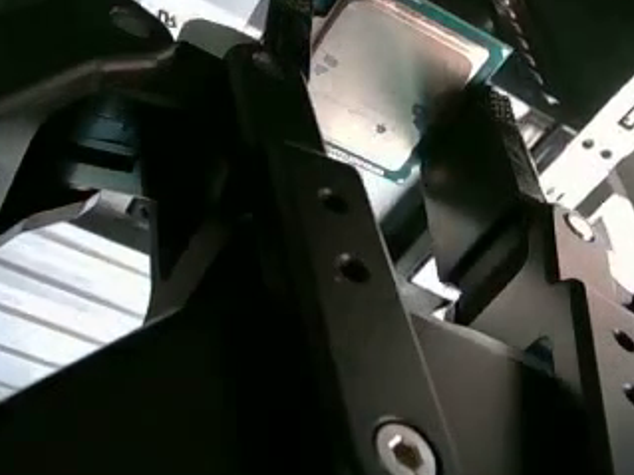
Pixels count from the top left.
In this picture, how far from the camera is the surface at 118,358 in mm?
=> 71 millimeters
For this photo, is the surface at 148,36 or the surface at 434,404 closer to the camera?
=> the surface at 434,404
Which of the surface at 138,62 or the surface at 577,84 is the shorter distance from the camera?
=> the surface at 138,62
